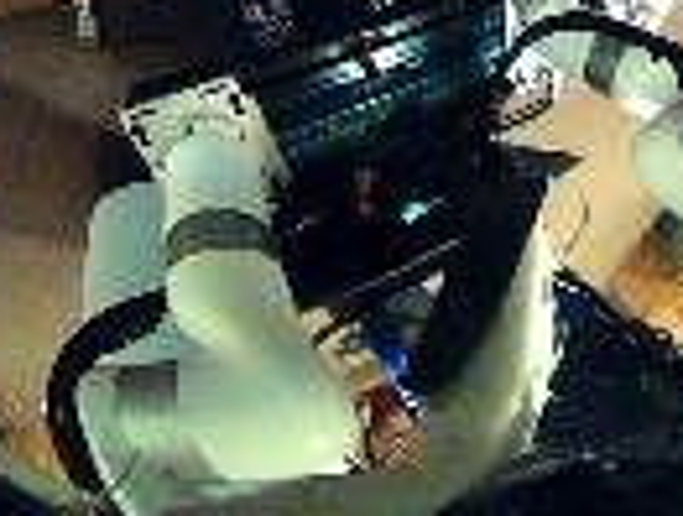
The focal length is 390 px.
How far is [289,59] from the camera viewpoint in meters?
0.38

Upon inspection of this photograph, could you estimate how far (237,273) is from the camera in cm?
31.5

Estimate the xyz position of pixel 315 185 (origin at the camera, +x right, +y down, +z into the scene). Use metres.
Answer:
(-0.032, -0.089, 0.527)

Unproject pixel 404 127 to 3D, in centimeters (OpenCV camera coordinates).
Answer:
(7.7, -15.8, 50.0)

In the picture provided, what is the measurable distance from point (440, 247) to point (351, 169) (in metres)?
0.17

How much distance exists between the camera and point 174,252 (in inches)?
13.22

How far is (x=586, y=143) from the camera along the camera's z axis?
6.683 feet

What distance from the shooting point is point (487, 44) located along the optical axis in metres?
0.44

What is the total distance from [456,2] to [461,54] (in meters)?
0.07

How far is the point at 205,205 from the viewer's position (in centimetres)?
34.9

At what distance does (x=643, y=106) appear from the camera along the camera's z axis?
13.36 inches

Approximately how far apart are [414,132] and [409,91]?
6.7 cm

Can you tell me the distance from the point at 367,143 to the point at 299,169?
0.09 metres

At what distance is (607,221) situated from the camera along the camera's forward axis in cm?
299.1

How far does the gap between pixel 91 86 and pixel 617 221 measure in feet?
11.83

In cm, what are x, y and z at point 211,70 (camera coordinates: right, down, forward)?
(-13.7, -16.8, 38.1)

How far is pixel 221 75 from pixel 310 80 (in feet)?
0.31

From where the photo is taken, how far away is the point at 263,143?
0.44 metres
